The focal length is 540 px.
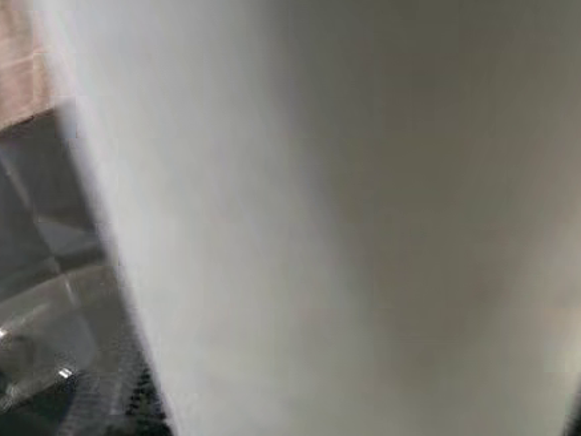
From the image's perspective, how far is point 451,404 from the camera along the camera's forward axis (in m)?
0.058

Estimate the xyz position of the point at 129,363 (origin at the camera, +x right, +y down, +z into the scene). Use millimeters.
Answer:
(-21, 18, 69)

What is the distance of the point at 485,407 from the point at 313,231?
0.028m

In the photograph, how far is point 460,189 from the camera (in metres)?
0.046

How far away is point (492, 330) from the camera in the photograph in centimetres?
5.3

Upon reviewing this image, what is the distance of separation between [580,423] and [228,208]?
0.163ft

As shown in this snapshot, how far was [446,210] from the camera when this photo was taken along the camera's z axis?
47 mm

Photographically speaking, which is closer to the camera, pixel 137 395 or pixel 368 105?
pixel 368 105

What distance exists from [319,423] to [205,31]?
43 millimetres

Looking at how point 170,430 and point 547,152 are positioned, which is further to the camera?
point 170,430

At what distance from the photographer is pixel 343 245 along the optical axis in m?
0.050

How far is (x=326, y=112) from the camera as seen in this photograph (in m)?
0.045

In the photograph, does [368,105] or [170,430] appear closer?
[368,105]

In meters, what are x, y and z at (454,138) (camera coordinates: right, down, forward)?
(0.014, -0.007, 0.044)

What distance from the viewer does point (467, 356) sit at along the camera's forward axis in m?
0.054

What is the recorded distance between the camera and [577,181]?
0.046 m

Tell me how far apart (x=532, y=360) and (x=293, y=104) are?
0.036 metres

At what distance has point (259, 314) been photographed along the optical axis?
0.056m

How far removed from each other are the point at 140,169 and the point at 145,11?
1.5 centimetres

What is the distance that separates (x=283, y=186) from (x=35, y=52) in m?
0.799

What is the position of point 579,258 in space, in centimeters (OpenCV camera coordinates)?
(2.7, 0.4, 5.0)
